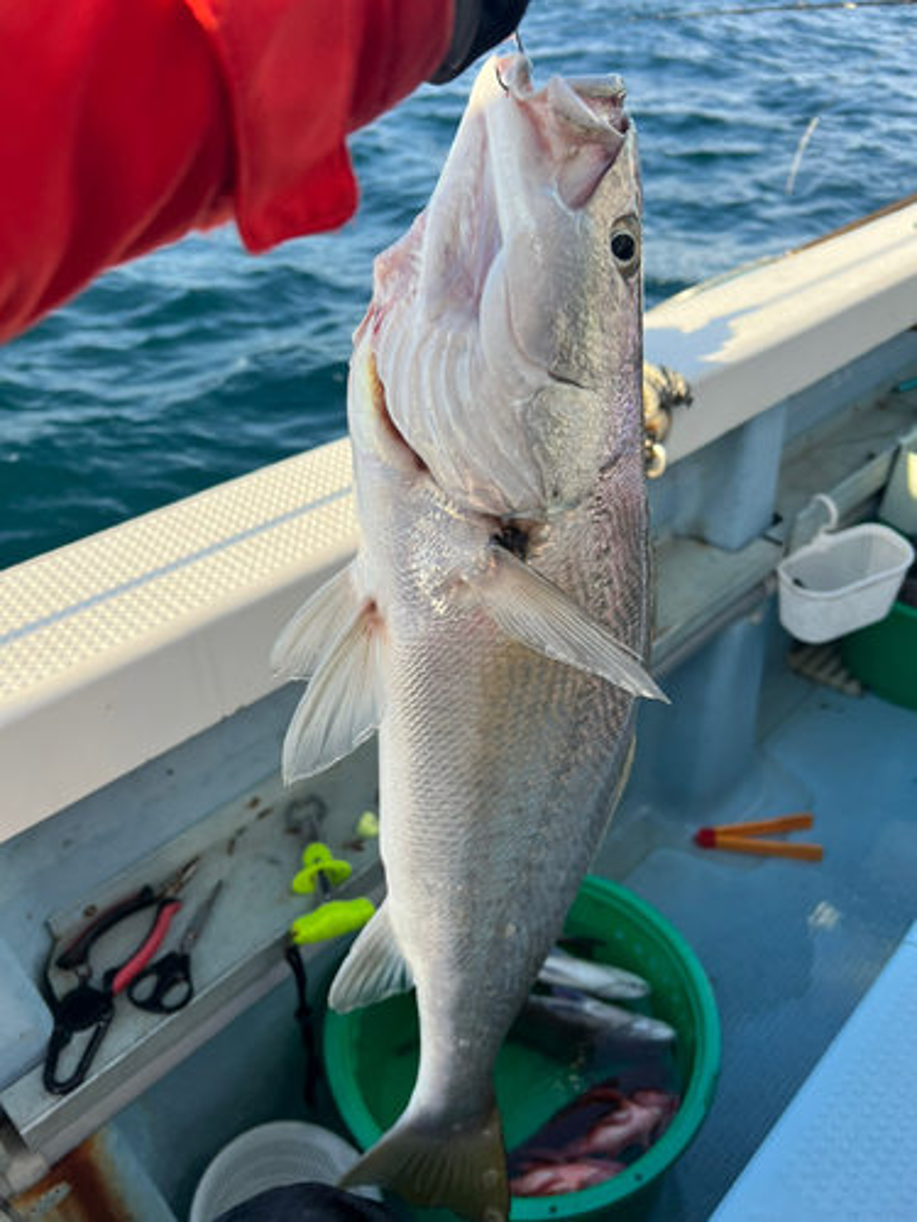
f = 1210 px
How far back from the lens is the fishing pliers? 0.829 meters
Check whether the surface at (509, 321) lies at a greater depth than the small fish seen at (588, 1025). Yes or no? No
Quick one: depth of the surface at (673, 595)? 1.247 meters
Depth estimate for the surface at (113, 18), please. 0.443 meters
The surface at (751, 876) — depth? 1.349 meters
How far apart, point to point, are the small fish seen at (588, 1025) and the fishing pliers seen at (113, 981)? 0.447 meters
